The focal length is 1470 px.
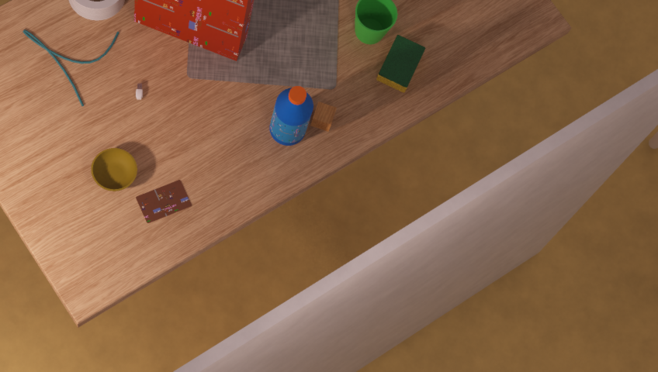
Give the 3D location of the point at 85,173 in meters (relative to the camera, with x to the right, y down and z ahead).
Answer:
(-0.430, -0.023, 2.603)

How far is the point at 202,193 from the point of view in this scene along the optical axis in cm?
262.0

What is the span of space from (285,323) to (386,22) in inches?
31.69

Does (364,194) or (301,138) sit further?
(364,194)

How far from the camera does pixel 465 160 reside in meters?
3.601

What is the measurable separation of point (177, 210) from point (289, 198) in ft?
0.670

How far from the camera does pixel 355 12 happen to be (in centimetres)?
269.1

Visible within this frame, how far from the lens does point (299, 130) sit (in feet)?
8.564

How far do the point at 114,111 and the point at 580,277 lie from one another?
138.0 centimetres

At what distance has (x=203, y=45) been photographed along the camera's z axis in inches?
106.26

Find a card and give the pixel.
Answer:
[164,201]

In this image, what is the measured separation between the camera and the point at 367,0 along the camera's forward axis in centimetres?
271.8

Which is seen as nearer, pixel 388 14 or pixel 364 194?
pixel 388 14

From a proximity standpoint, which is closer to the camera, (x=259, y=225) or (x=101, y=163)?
(x=101, y=163)

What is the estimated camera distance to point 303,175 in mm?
2657

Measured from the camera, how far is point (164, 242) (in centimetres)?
258.0

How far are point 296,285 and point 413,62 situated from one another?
88.0cm

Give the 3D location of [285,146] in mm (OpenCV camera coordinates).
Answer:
(-78, -71, 2671)
